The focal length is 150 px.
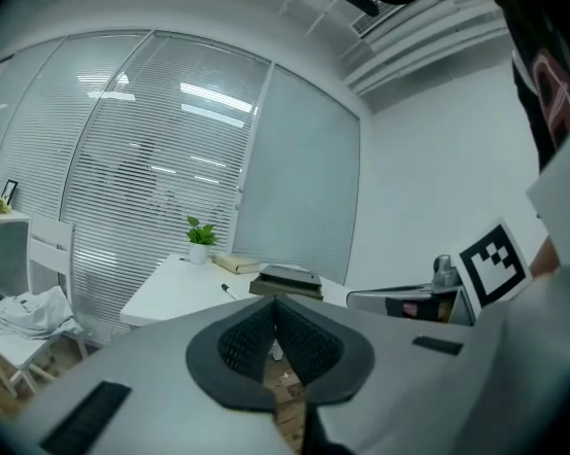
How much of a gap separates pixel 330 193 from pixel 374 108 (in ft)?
4.485

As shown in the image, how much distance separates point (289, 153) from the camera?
1.046 metres

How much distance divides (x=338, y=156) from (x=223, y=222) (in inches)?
44.37

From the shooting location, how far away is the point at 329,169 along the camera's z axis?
123.9 centimetres

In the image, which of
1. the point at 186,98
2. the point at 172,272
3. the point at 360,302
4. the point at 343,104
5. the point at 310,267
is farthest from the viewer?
the point at 343,104

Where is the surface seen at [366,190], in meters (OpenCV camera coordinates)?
(0.794, -0.353, 1.407)

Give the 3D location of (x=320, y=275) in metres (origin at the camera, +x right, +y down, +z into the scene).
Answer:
(0.289, 0.394, 1.237)

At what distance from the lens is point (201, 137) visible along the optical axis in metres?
0.750

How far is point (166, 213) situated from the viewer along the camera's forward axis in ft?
2.274

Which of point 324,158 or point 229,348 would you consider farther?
point 324,158

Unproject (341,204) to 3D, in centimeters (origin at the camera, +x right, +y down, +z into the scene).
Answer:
(49.8, -20.3, 132.0)

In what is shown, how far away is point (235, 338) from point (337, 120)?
1732mm

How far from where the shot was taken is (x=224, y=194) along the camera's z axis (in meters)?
0.841

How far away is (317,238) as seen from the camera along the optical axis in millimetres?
1201

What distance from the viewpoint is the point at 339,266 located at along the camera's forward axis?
4.419 ft

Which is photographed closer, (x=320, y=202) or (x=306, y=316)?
(x=306, y=316)

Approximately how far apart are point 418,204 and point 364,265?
2.288 feet

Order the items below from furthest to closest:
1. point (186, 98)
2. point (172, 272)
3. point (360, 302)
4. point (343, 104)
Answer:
point (343, 104) → point (186, 98) → point (172, 272) → point (360, 302)

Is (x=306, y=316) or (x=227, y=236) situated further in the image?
(x=227, y=236)

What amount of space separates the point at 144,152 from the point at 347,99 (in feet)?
6.305

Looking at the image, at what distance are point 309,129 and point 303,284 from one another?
117.3 centimetres

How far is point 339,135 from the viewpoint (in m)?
1.306

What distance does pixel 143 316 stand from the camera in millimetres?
208
